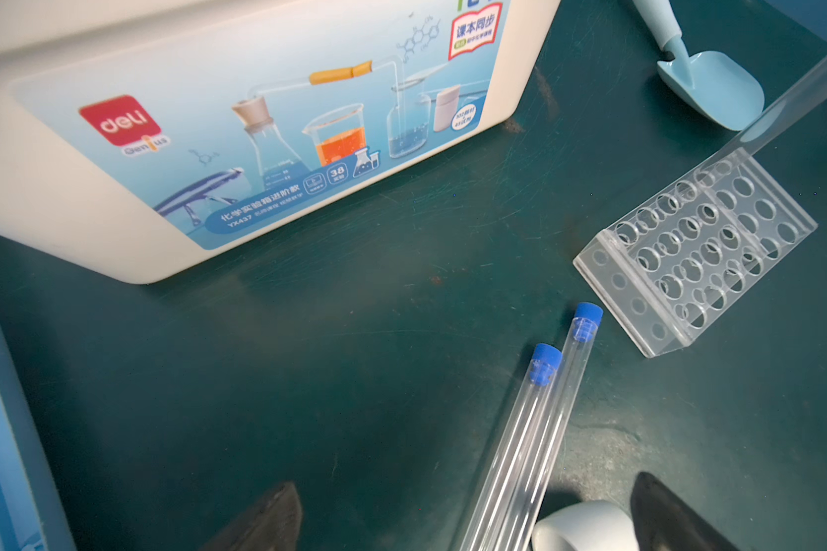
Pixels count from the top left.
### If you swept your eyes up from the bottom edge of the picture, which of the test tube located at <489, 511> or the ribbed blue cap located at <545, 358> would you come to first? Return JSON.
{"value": "the test tube"}

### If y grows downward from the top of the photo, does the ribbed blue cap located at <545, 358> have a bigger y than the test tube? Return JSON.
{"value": "no"}

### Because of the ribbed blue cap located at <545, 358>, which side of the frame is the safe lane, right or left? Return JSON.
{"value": "left"}

